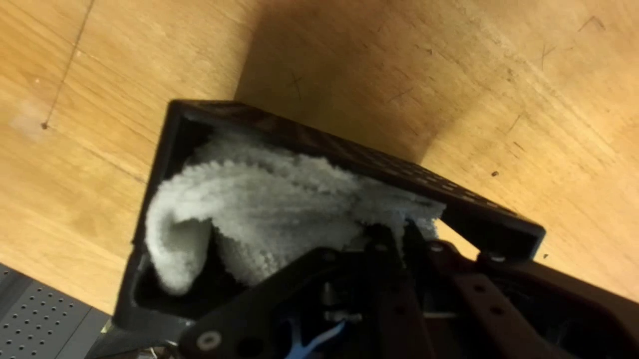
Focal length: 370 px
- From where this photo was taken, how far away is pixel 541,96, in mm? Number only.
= 233
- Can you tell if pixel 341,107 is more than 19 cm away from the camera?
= Yes.
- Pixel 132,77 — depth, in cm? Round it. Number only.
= 23
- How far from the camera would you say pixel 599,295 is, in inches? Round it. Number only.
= 4
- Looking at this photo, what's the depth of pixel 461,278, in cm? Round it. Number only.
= 10
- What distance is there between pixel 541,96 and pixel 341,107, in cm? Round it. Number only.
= 13
